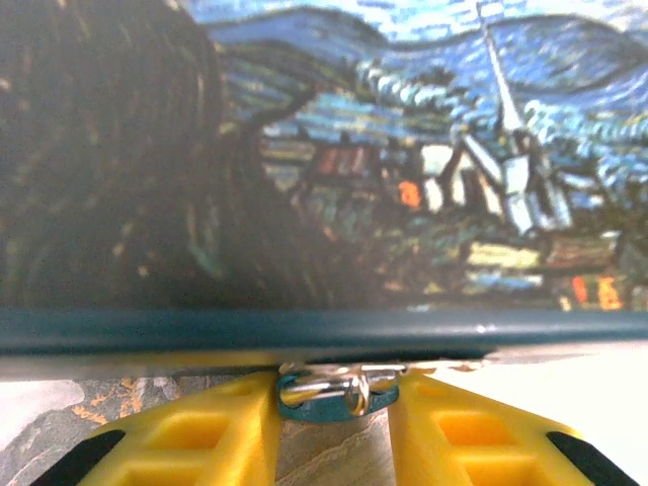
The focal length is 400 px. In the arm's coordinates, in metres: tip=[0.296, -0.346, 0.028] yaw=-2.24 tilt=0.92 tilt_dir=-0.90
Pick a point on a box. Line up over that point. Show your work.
Box: pixel (334, 329)
Going straight down, the gripper lands at: (330, 390)
Gap right in the image ≈ -0.012 m
Gap up in the image ≈ 0.005 m
Image right, in the arm's axes = (cos(yaw), sin(yaw)) = (cos(-2.24), sin(-2.24)) = (-0.620, -0.784)
Image up, in the arm's axes = (-sin(yaw), cos(yaw)) = (0.784, -0.620)
Move = gap right × image right + gap up × image up = -0.012 × (-0.620, -0.784) + 0.005 × (0.784, -0.620) = (0.011, 0.006) m
Target = tip + move = (0.296, -0.346) + (0.011, 0.006) = (0.307, -0.340) m
Distance to move = √(0.011² + 0.006²) = 0.013 m
Lined up before the move (within 0.02 m)? 0.013 < 0.02, so yes
